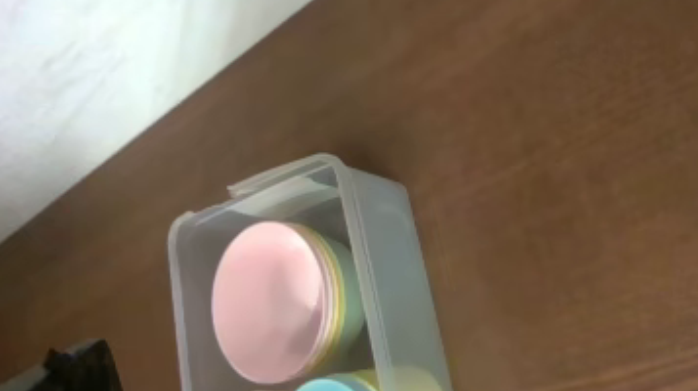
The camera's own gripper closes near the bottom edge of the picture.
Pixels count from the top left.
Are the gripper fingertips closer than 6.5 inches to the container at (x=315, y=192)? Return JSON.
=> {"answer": false}
